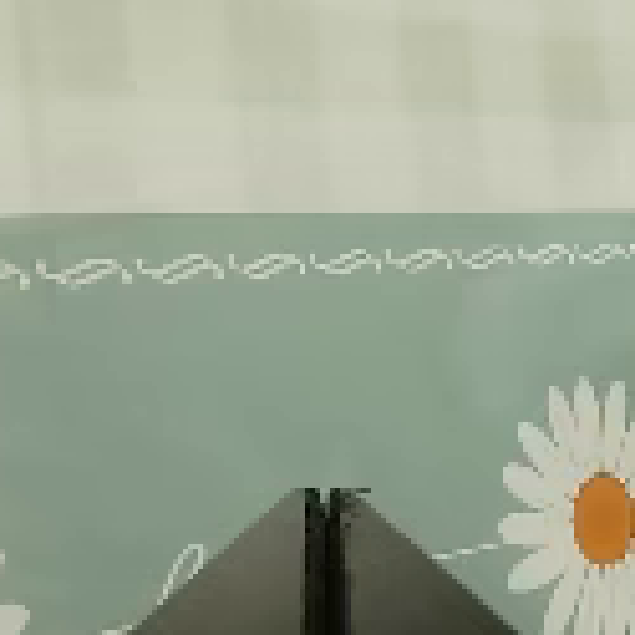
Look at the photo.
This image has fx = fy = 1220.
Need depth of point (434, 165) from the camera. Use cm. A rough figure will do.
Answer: 49 cm.
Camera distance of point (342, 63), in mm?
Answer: 471 mm.
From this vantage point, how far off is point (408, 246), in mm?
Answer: 476 mm.
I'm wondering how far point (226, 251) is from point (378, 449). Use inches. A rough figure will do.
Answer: 4 in.
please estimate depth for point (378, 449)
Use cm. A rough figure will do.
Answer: 45 cm.
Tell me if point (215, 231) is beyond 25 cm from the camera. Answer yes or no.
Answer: Yes.
